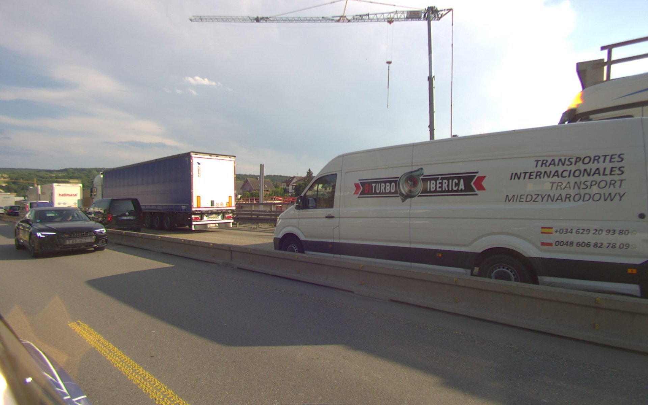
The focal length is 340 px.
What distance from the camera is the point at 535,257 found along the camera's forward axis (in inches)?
185

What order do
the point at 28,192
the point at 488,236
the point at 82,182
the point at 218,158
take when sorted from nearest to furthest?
the point at 488,236, the point at 218,158, the point at 82,182, the point at 28,192

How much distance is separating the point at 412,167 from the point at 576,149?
2.28 m

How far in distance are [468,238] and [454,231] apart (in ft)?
0.76

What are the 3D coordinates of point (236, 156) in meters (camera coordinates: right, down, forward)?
(-4.42, -2.34, 17.98)

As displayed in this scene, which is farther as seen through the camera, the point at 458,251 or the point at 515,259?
the point at 458,251

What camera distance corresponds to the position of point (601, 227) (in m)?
4.16

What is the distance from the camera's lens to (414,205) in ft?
19.1

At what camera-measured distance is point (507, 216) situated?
4.85 m

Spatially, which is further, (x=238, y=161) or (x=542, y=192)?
(x=238, y=161)

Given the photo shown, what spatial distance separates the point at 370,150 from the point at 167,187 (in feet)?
48.0

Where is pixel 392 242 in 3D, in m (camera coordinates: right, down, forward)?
(1.33, 0.71, 6.07)

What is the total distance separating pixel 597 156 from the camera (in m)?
4.29

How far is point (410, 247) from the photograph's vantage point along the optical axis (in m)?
5.86

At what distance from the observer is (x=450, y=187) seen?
5407 millimetres

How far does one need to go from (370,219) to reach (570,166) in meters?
3.15

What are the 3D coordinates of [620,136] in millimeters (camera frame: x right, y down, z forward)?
(3680, -775, 4116)

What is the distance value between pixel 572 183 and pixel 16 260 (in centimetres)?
1315

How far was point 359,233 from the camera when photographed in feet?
21.4

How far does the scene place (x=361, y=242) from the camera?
6.52m

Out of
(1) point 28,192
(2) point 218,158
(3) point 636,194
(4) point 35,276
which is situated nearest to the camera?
(3) point 636,194

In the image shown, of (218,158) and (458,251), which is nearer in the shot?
(458,251)

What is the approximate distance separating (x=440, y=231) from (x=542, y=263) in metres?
1.43
